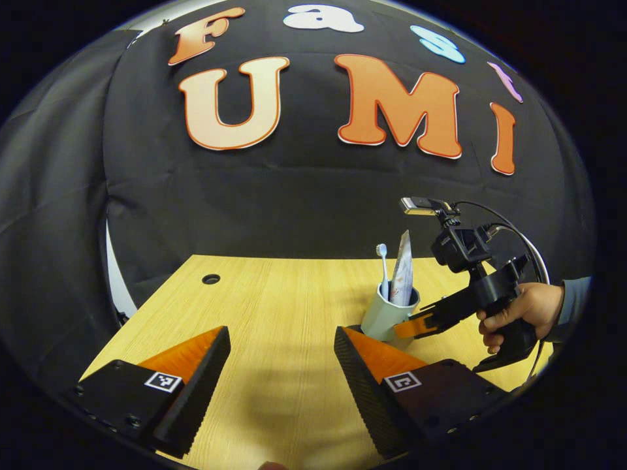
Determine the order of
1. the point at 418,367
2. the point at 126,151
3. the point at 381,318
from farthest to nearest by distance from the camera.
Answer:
the point at 126,151 → the point at 381,318 → the point at 418,367

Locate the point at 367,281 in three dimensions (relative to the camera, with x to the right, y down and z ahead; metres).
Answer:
(0.171, 0.163, 0.616)

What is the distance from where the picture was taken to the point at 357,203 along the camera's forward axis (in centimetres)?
61.1

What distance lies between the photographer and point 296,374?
29.7cm

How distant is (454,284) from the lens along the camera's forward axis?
580 millimetres

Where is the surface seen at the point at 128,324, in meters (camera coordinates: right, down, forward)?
(-0.442, 0.254, 0.306)

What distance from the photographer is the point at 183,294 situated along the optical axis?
47.5 cm

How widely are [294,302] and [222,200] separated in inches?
16.02

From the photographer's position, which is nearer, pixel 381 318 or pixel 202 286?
pixel 381 318

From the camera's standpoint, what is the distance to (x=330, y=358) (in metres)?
0.340

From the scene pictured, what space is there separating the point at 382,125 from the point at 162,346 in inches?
32.15

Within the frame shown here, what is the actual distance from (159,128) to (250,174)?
14.24 inches

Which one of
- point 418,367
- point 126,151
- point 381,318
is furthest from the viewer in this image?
point 126,151

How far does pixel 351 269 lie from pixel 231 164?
532mm

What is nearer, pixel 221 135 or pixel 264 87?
pixel 264 87

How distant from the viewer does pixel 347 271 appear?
0.668 meters

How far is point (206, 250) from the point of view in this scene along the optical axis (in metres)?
0.688

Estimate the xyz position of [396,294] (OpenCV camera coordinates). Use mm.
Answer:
(146, 113, 323)

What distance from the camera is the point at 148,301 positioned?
1.342ft

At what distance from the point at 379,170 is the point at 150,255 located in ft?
2.678

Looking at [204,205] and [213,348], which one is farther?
[204,205]

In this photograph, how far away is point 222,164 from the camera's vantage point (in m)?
0.527

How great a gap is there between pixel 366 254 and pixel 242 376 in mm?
579
